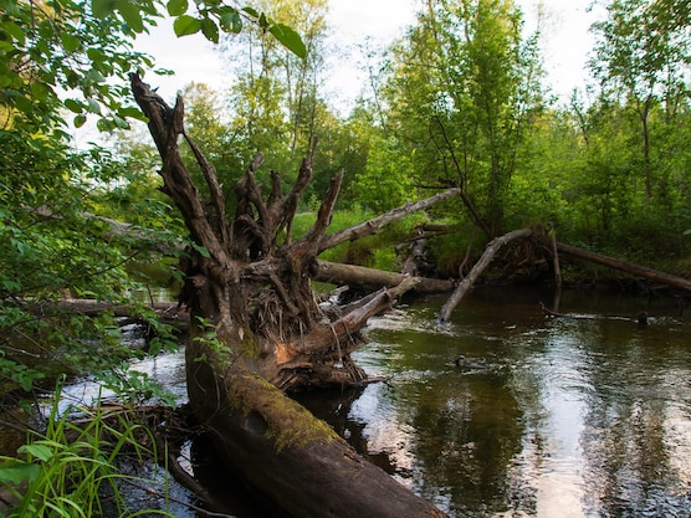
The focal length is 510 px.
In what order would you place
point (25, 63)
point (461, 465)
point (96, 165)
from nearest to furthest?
point (25, 63) < point (96, 165) < point (461, 465)

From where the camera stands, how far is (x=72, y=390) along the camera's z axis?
19.2 ft

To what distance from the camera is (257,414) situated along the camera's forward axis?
3642mm

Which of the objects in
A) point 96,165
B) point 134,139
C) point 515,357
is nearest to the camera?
point 96,165

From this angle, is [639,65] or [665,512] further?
[639,65]

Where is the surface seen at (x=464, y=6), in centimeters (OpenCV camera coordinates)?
(343, -729, 1479)

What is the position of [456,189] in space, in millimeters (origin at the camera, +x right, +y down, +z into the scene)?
(2936, -1837, 13494)

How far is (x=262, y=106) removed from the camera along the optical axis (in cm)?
2716

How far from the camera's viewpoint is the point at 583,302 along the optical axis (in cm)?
1325

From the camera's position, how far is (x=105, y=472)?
2.52 meters

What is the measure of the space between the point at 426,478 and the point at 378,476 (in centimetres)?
116

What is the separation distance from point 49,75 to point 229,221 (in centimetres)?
362

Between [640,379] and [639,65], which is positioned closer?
[640,379]

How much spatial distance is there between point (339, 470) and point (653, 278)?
12847mm

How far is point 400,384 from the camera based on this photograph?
632 cm

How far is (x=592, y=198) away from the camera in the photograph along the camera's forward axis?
1630cm

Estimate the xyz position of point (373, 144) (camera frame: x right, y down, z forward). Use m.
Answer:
(1.12, -4.58, 20.51)

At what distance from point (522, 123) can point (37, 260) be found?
14.9 metres

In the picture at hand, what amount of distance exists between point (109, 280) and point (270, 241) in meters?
2.20

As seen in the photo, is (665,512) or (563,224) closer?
(665,512)

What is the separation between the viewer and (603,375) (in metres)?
6.50

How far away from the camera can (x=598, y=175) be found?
52.8 ft

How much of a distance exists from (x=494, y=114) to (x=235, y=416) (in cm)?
1352
